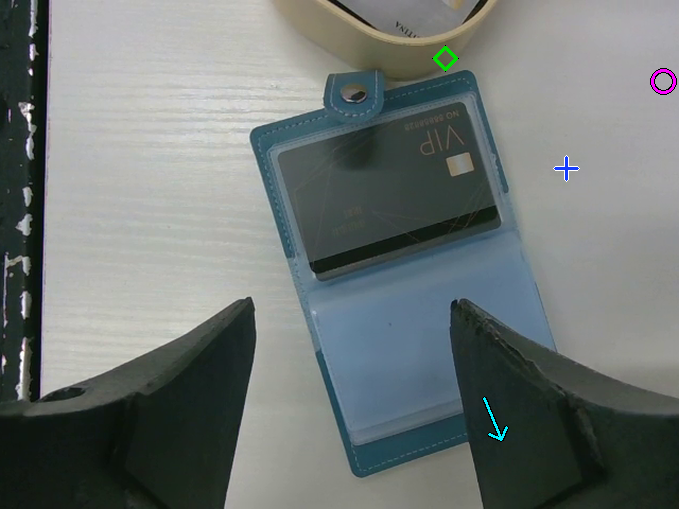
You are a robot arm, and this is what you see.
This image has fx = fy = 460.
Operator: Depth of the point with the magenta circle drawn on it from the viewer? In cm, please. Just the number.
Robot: 21.0
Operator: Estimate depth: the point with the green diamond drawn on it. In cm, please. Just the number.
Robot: 19.7
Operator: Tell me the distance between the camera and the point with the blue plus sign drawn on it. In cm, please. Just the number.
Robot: 20.8
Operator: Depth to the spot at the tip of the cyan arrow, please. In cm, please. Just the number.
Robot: 9.6
